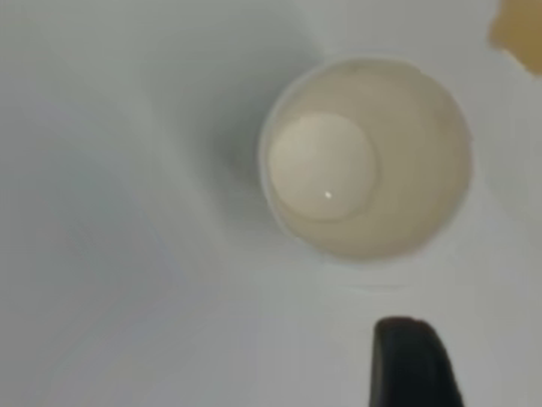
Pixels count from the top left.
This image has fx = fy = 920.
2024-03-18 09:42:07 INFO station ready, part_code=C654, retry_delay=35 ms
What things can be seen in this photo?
A pale round cup, part of a tan object at the top right, and a dark gripper finger at the bottom, against a whitish surface.
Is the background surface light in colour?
Yes, it is.
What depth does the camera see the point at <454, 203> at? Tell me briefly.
Approximately 0.495 meters.
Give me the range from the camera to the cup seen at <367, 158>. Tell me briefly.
That's 0.498 meters.
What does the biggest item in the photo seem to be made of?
It seems to be made of smooth paper or plastic.
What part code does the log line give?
C654
